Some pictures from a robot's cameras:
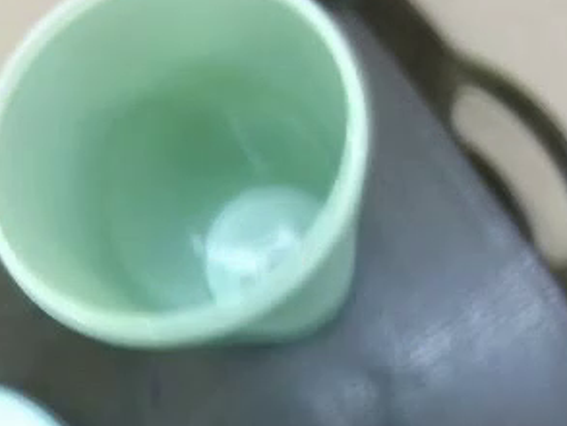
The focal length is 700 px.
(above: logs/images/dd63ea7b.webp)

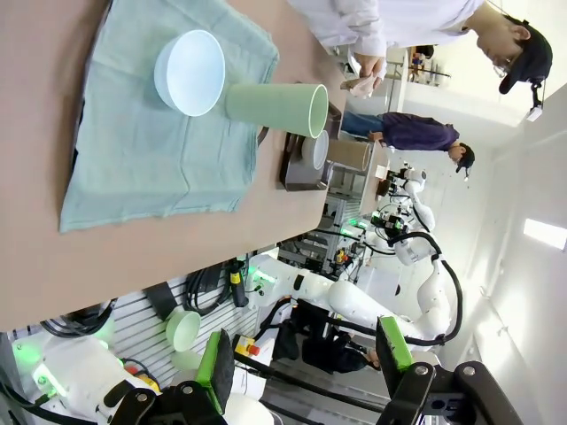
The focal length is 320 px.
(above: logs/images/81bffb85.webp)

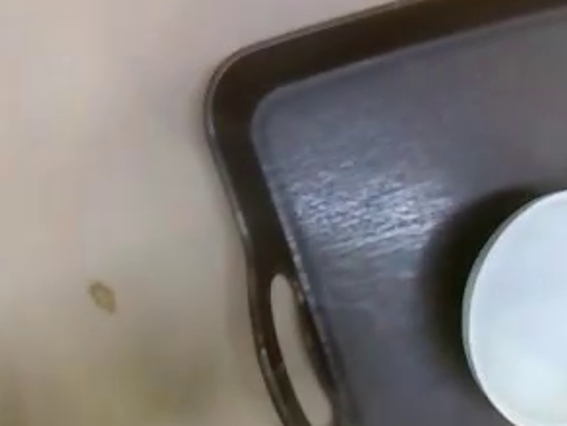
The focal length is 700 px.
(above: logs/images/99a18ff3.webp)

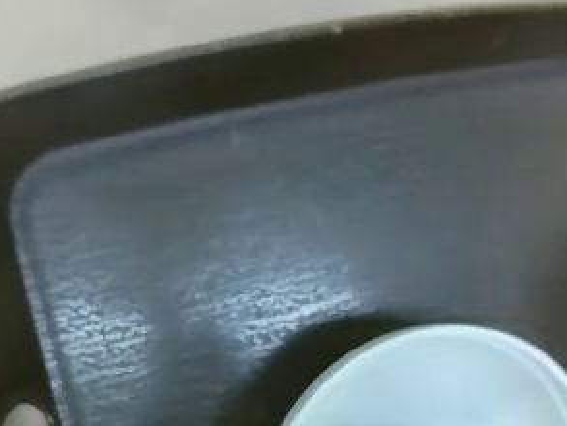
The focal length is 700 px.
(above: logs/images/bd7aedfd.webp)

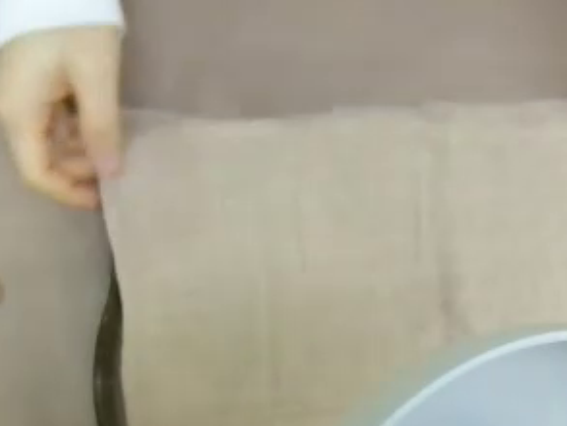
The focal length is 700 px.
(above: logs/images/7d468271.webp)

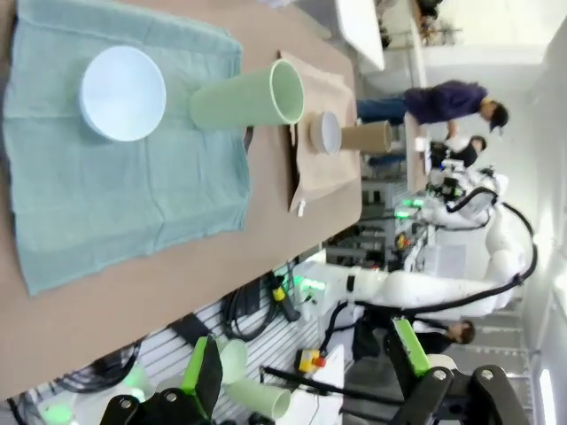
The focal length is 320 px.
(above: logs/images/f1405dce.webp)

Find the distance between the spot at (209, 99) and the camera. About 410 mm.
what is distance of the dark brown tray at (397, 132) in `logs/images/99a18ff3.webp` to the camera That's 313 mm.
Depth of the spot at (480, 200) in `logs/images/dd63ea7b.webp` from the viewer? About 301 mm.
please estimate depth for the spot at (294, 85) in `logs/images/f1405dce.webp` Roughly 418 mm.
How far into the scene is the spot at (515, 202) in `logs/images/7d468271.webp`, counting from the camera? It's roughly 406 mm from the lens.
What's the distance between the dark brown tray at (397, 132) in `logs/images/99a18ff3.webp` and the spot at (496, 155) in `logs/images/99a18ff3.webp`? Around 48 mm, point to point.
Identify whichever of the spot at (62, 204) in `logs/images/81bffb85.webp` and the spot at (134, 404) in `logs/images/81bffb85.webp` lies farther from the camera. The more distant is the spot at (62, 204) in `logs/images/81bffb85.webp`.
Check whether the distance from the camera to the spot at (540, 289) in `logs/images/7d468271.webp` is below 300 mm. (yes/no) no
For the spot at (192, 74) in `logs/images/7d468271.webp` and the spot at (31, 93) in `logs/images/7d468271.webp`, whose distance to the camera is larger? It's the spot at (192, 74) in `logs/images/7d468271.webp`.
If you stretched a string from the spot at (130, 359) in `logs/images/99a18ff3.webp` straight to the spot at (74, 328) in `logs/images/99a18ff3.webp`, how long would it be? I get 31 mm.
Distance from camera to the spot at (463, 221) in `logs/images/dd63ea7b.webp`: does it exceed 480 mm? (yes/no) no
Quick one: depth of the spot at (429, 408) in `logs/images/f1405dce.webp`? Somewhere near 76 mm.
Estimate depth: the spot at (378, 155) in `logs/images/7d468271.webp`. Maybe 403 mm.
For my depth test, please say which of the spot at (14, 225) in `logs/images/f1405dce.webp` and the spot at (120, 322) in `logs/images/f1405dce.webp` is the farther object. I'd go with the spot at (120, 322) in `logs/images/f1405dce.webp`.
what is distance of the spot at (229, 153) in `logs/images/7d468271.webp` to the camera Roughly 388 mm.
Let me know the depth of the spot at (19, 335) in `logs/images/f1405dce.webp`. It's about 266 mm away.
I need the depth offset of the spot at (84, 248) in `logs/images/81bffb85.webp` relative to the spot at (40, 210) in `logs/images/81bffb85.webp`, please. 83 mm behind.
